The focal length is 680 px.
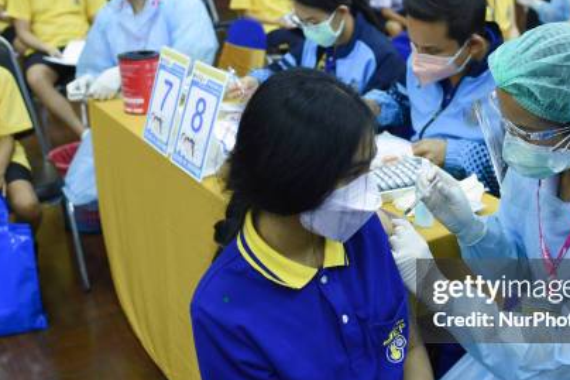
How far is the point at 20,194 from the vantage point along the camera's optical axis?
8.64ft

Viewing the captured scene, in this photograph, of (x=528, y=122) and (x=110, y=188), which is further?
(x=110, y=188)

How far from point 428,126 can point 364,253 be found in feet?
3.08

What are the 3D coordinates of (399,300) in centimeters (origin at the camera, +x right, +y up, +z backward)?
(21, -20, -120)

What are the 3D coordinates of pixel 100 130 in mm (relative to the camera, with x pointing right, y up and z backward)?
(-665, 214, -2527)

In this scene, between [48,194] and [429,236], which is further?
[48,194]

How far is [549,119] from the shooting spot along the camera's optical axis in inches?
45.3

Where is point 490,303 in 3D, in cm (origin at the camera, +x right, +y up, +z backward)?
(38, -21, -123)

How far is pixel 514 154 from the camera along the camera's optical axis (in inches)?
48.2

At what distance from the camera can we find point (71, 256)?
3.08 metres

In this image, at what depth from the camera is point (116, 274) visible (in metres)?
2.64

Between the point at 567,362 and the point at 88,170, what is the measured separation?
214 cm

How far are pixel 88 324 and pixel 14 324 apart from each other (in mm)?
249

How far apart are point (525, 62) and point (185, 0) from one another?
2.22 m

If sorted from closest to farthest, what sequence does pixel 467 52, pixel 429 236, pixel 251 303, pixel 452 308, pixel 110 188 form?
1. pixel 251 303
2. pixel 452 308
3. pixel 429 236
4. pixel 467 52
5. pixel 110 188

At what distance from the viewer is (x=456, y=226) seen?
1.37 metres

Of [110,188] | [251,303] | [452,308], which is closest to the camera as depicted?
[251,303]

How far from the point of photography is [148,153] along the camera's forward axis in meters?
2.06

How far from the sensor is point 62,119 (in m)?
3.71

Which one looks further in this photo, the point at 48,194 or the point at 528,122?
the point at 48,194

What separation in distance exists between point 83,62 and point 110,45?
0.50 ft

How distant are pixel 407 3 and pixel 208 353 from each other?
1.24 meters

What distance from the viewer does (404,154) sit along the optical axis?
1.81 meters
